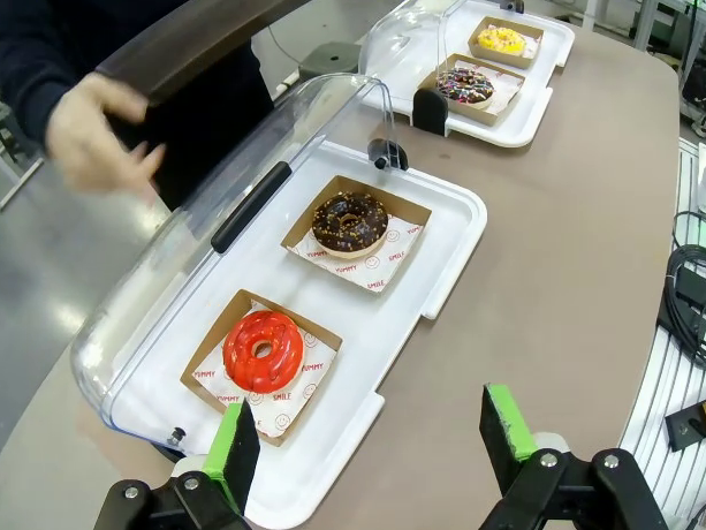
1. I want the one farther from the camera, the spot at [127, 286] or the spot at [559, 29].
The spot at [559, 29].
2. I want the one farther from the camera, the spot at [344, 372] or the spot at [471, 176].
The spot at [471, 176].
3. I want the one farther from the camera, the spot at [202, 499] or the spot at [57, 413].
The spot at [57, 413].
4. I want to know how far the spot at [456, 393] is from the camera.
0.415 meters.
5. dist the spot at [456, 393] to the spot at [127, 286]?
0.341 meters.
